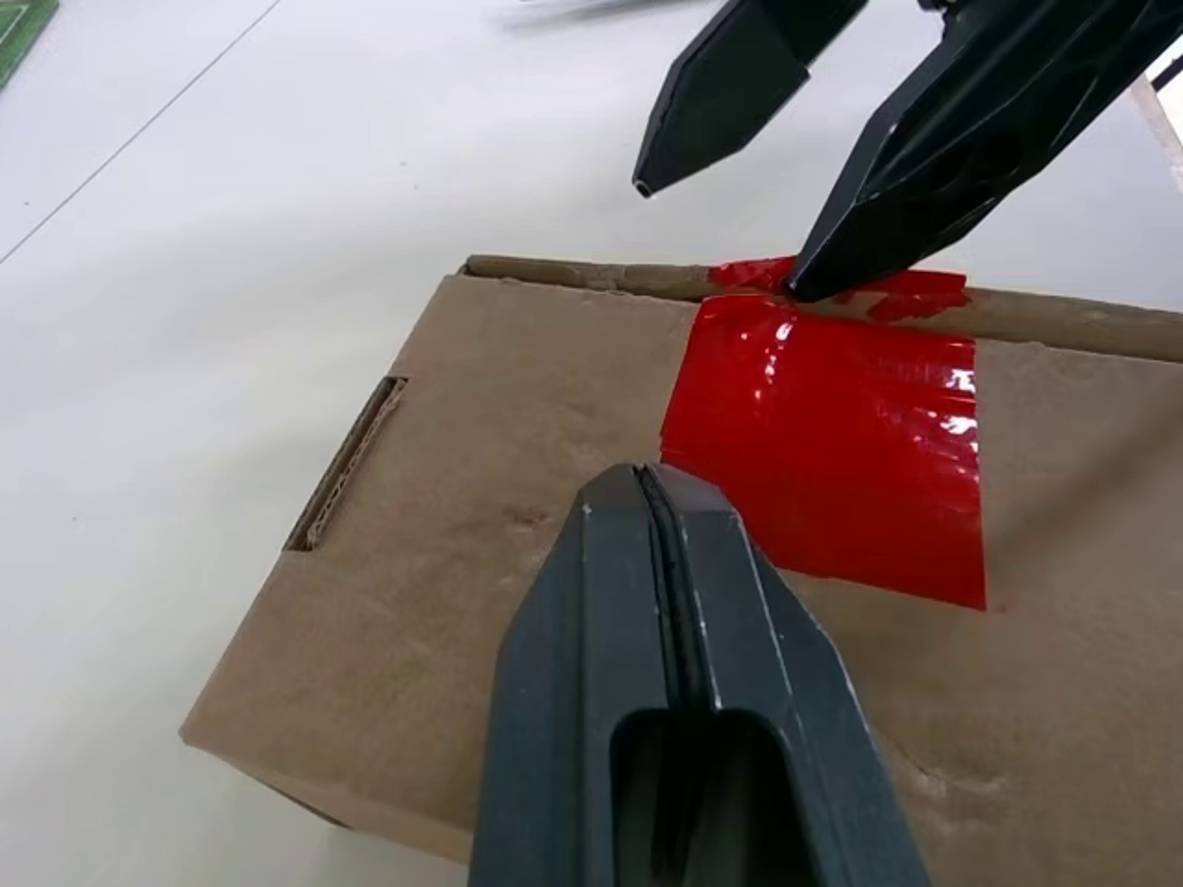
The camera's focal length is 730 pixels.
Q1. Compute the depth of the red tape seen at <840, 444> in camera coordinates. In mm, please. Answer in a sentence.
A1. From where the picture was taken, the red tape seen at <840, 444> is about 112 mm away.

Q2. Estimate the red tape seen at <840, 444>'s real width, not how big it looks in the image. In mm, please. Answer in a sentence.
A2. The real width of the red tape seen at <840, 444> is roughly 47 mm.

